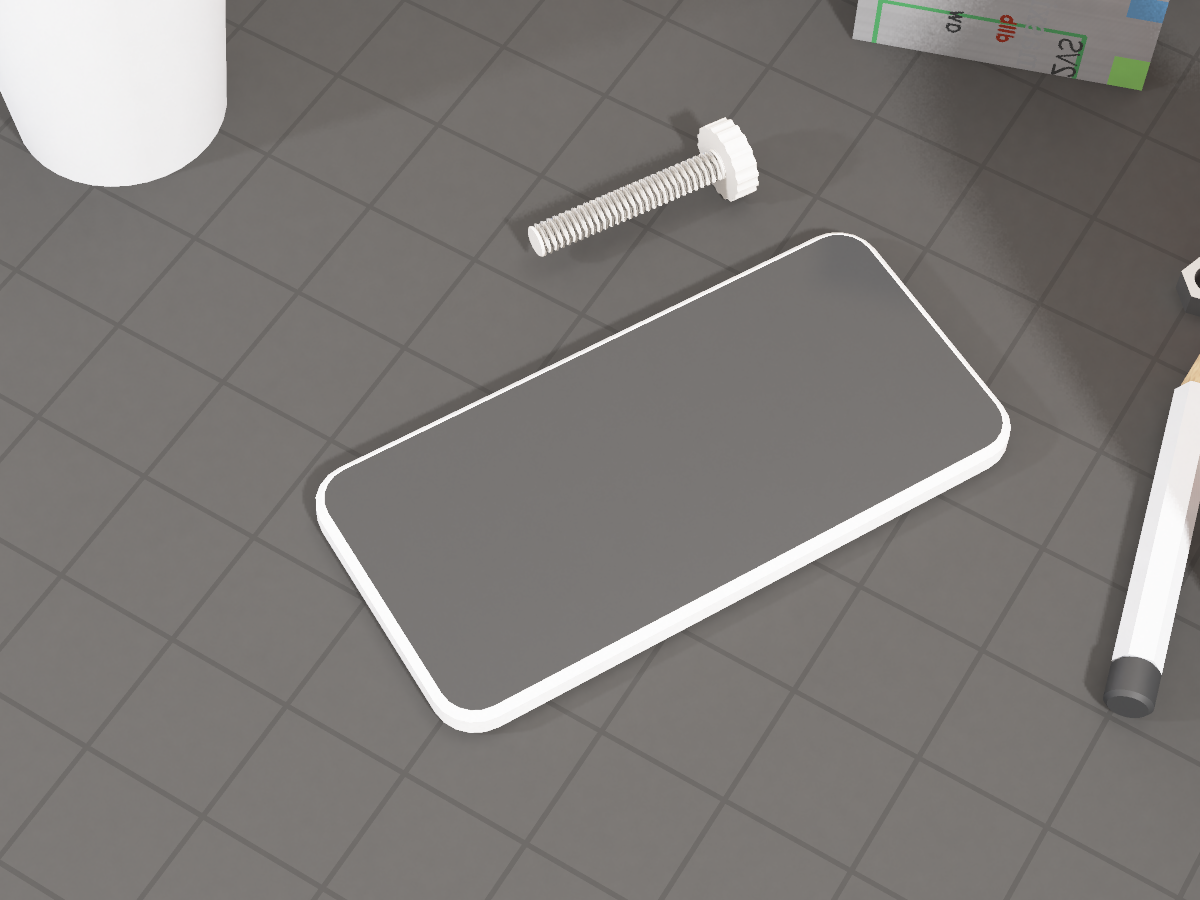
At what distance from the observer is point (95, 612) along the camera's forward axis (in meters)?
0.54

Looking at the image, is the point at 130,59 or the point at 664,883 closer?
the point at 664,883

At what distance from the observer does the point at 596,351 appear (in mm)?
568

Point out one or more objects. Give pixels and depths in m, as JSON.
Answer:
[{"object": "phone", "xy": [656, 478], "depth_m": 0.550}]

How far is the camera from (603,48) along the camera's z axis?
2.057ft

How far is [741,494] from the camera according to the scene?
0.55 m

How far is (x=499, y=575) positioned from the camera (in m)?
0.54

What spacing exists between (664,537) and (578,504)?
0.80 inches

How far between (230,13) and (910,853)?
0.906 ft

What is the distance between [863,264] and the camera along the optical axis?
0.58 meters

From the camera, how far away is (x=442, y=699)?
1.707ft

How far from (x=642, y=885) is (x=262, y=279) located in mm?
175

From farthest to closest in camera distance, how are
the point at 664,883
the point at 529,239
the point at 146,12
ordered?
the point at 529,239 > the point at 146,12 > the point at 664,883

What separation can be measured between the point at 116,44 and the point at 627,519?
0.507 ft

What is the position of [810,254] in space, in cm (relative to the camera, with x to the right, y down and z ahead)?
(4.9, -4.6, 58.3)

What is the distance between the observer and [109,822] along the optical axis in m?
0.51

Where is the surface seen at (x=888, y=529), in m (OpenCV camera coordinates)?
(0.064, 0.018, 0.553)

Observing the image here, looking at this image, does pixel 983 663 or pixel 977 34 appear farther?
pixel 977 34
